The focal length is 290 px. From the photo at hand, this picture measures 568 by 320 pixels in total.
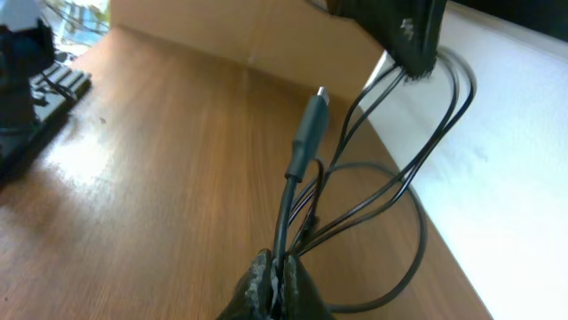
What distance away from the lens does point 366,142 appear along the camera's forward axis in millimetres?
822

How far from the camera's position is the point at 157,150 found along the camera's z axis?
49.0 cm

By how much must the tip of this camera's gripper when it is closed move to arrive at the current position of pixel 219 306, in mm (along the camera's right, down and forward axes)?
(-72, 136, 240)

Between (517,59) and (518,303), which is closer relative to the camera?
(518,303)

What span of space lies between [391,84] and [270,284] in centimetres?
86.8

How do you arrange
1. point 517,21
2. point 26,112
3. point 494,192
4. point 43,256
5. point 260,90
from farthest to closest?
1. point 260,90
2. point 517,21
3. point 494,192
4. point 26,112
5. point 43,256

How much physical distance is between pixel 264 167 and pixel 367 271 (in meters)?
0.258

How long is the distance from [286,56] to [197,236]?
68.4 centimetres

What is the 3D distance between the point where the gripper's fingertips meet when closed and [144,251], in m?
0.317

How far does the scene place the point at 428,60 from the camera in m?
0.191

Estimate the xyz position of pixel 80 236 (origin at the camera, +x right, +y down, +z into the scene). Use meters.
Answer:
(-0.238, 0.090, 0.337)

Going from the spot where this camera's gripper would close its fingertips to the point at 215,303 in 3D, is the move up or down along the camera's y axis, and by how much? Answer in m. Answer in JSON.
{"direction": "down", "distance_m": 0.133}

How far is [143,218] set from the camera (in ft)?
1.265

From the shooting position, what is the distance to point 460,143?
619 millimetres

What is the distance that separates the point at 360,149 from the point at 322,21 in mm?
401

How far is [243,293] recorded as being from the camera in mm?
65

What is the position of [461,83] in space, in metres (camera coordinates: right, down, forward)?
(0.408, -0.174, 0.650)

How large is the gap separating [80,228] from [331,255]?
347mm

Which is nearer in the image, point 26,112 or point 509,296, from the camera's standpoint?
point 26,112

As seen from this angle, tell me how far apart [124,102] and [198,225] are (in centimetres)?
31.3

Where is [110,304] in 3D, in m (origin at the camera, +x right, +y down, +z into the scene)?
(-0.178, 0.150, 0.296)

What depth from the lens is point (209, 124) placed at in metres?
0.603

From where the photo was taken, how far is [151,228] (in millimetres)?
377

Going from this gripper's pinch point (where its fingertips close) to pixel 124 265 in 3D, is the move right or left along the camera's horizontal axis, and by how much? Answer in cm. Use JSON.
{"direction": "left", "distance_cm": 18.1}

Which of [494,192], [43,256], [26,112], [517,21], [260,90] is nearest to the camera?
[43,256]

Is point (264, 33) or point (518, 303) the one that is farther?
point (264, 33)

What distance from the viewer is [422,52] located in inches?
7.45
